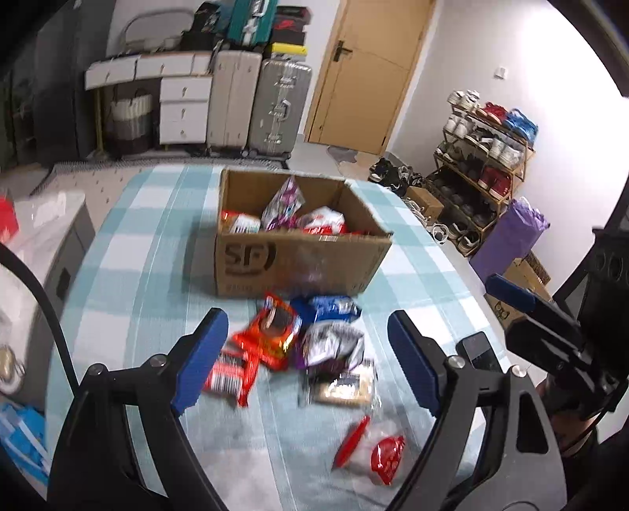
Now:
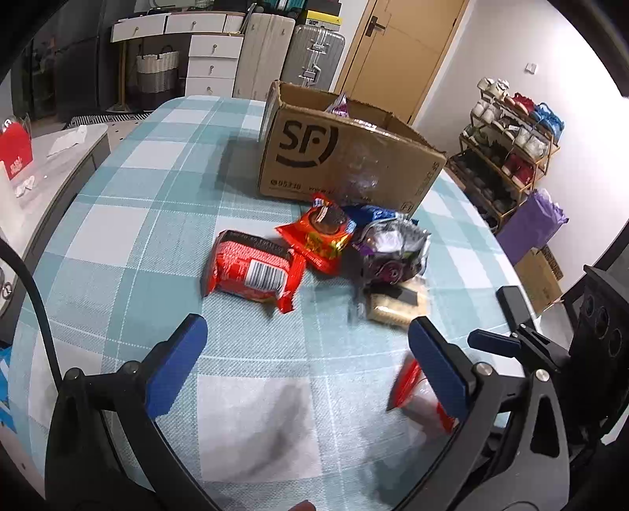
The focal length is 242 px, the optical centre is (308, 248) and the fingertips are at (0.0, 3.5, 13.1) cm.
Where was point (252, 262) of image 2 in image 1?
[214, 373]
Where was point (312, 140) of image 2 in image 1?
[253, 255]
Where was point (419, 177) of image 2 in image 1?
[365, 262]
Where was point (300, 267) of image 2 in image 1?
[254, 369]
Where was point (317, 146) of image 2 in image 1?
[259, 259]
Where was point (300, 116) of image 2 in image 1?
[238, 238]
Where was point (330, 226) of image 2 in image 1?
[277, 329]
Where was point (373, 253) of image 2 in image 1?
[306, 362]
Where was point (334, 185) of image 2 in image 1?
[283, 282]
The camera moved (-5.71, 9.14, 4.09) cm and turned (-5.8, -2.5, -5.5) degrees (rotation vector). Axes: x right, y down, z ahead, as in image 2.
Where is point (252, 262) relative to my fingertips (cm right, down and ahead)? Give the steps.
Match in image 1: (214, 373)
Lens distortion: too large to triangulate
Depth: about 19.6 cm
Right of the camera = (x - centre x) * depth / focal length = (252 - 308) * 19.6 / 242 = -4.5 cm
Down from the camera = (y - centre y) * depth / focal length = (262 - 248) * 19.6 / 242 = 1.1 cm
Offset = (right, down, depth) - fingertips = (-4.5, 1.1, 19.6) - (0.0, 3.5, 13.1) = (-4.5, -2.4, 6.5) cm
Would closing now pinch that exact spot? no
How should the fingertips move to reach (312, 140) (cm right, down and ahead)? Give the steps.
Match in image 1: (253, 255)
Lens distortion: too large to triangulate
Depth: about 24.8 cm
Right of the camera: about 0.4 cm
Down from the camera: about -11.9 cm
Offset = (right, down, depth) - fingertips = (0.4, -11.9, 24.8) - (0.0, 3.5, 13.1) = (0.4, -15.4, 11.7) cm
Would closing now pinch that exact spot? no
